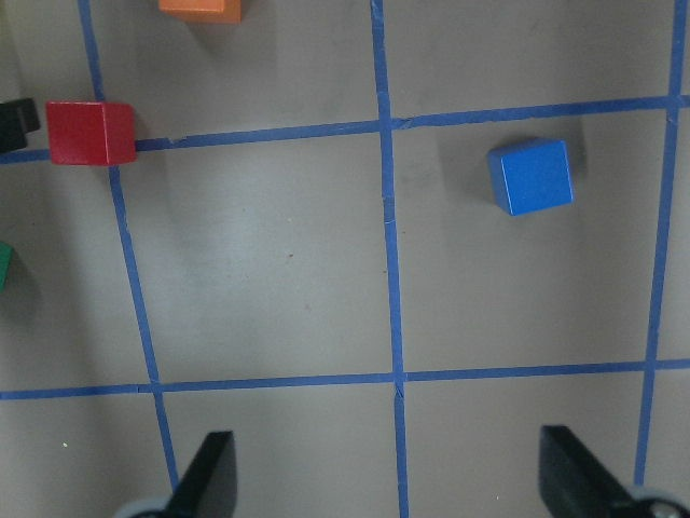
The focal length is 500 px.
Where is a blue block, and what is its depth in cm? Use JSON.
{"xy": [530, 172], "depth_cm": 38.3}
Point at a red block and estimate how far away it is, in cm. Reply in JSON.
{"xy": [90, 134], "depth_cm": 39.5}
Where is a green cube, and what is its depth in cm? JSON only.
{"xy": [5, 250], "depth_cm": 47.4}
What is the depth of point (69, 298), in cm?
48.8
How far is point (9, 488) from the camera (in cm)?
55.1
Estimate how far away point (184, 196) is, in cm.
45.6
